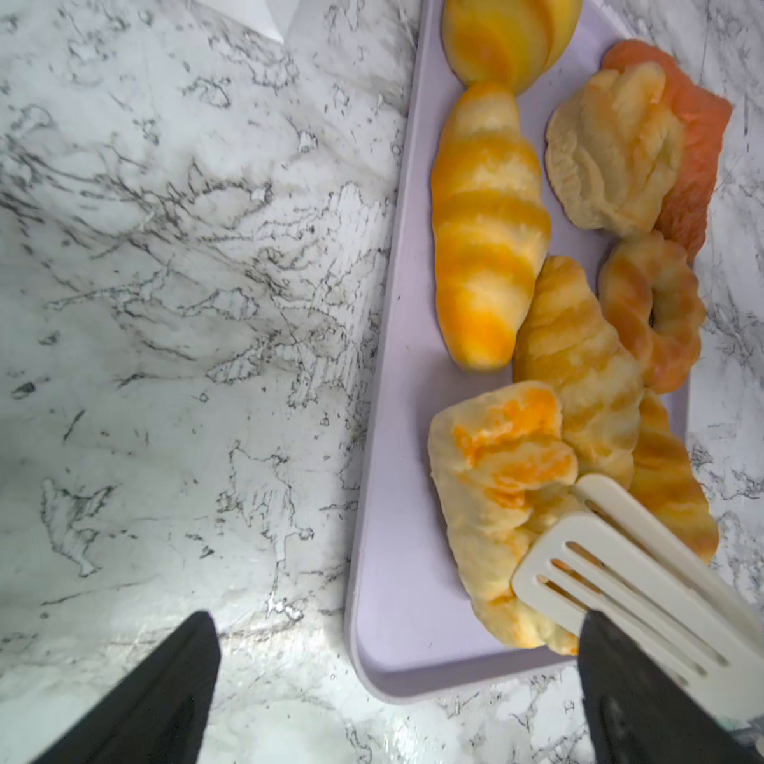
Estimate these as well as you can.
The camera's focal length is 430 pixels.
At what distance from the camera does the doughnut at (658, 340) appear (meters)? That's 0.278m.
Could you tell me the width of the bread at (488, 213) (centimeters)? I'd say 5.5cm.
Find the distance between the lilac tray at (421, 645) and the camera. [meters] I'd estimate 0.201m.
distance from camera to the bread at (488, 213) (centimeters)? Estimated at 19.1cm.
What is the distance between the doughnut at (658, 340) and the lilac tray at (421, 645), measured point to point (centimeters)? approx 22.8cm
